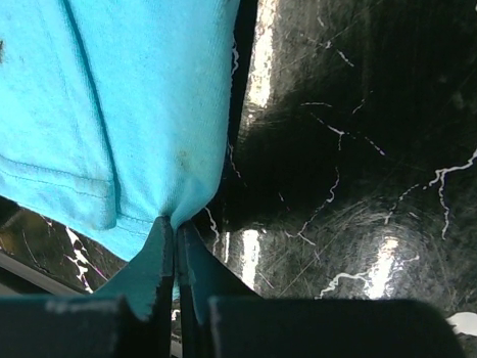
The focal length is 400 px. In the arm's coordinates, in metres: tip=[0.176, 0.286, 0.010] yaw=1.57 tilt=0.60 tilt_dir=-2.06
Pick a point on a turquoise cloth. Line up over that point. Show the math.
Turquoise cloth: pixel (53, 59)
Where the gripper would land: (181, 223)
Error right in the picture ≈ -0.045 m
Error up in the picture ≈ 0.058 m
Picture right, in the arm's axes = (cos(yaw), sin(yaw)) = (cos(1.57), sin(1.57)) = (0.001, 1.000)
Picture up, in the arm's axes = (-sin(yaw), cos(yaw)) = (-1.000, 0.001)
Move = error right × picture right + error up × picture up = -0.045 × (0.001, 1.000) + 0.058 × (-1.000, 0.001) = (-0.058, -0.045) m
Goal = tip + move = (0.176, 0.286) + (-0.058, -0.045) = (0.118, 0.241) m
Distance to move = √((-0.058)² + (-0.045)²) = 0.073 m
Lined up to begin with (within 0.02 m)? 0.073 ≥ 0.02, so no
